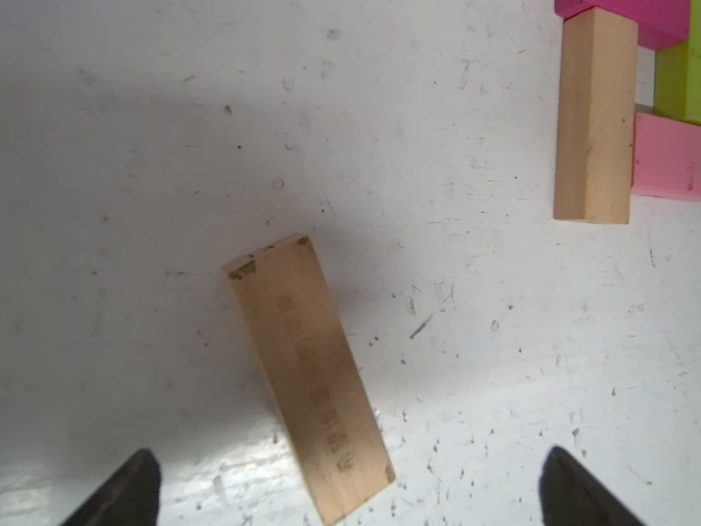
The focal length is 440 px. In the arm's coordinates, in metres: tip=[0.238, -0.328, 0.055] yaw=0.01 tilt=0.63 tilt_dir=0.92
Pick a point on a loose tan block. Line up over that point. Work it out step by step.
Loose tan block: at (310, 380)
Going straight down, the gripper lands at: (306, 419)
Offset right in the image ≈ 0.001 m
Offset up in the image ≈ 0.010 m
Image right, in the arm's axes = (cos(yaw), sin(yaw)) = (cos(0.01), sin(0.01)) = (1.000, 0.010)
Image up, in the arm's axes = (-sin(yaw), cos(yaw)) = (-0.010, 1.000)
Move = offset right × image right + offset up × image up = 0.001 × (1.000, 0.010) + 0.010 × (-0.010, 1.000) = (0.001, 0.010) m
Target = tip + move = (0.238, -0.328) + (0.001, 0.010) = (0.239, -0.318) m
Distance to move = √(0.001² + 0.010²) = 0.010 m
Lined up before the move (within 0.02 m)? 0.010 < 0.02, so yes
